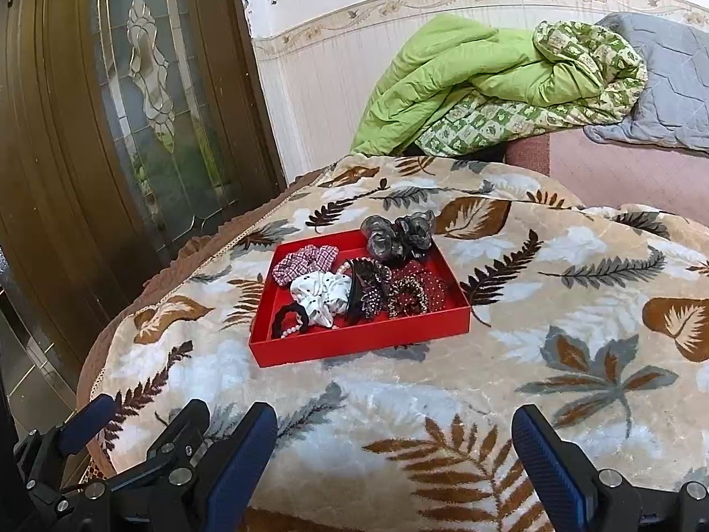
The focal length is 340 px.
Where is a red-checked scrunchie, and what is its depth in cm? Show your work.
Location: (304, 259)
Edges: (272, 274), (339, 250)
Apparent size = √((339 − 272)² + (274 − 250)²) = 71 px
Real size ≈ 10.2 cm
Distance = focal length × real size ÷ apparent size = 340 × 10.2 ÷ 71 = 48.8 cm
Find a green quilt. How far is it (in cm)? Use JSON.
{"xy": [488, 83], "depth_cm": 58.8}
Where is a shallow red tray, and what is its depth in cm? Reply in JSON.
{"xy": [361, 339], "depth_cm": 34.3}
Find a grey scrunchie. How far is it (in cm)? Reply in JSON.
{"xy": [397, 237], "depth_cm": 44.5}
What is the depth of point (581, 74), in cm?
44.6
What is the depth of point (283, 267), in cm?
45.3
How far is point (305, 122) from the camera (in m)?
1.084
